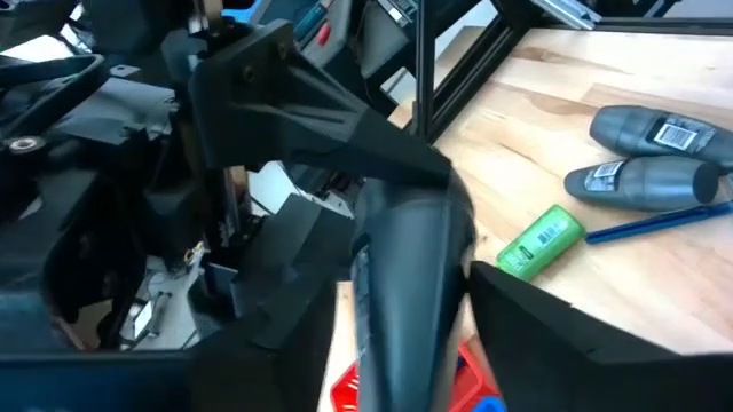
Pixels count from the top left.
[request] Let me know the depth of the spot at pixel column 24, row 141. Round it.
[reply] 11 cm.
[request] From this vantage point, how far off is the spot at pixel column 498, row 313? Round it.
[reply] The depth is 9 cm.
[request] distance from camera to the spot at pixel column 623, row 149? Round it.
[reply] Roughly 32 cm.
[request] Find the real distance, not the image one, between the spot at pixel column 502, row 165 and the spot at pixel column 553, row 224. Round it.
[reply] About 14 cm.
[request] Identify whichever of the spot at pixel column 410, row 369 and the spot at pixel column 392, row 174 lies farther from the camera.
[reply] The spot at pixel column 392, row 174.
